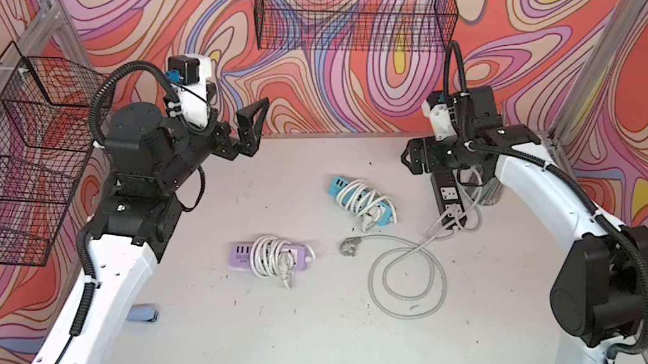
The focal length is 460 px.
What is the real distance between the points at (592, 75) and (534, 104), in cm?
14.9
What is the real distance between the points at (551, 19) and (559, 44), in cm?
7.8
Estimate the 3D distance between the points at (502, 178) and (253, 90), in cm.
68.9
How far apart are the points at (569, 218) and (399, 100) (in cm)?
69.7
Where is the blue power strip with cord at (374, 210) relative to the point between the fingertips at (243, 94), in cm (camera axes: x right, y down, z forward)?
23.2, 19.2, 31.0
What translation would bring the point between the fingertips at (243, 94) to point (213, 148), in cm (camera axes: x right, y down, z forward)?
-3.0, 8.5, -6.2
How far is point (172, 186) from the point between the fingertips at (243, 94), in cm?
18.9
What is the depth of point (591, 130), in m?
1.130
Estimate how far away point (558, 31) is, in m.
1.041
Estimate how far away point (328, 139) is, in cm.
125.3
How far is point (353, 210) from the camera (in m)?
1.027
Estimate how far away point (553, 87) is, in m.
1.161
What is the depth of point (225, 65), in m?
1.099
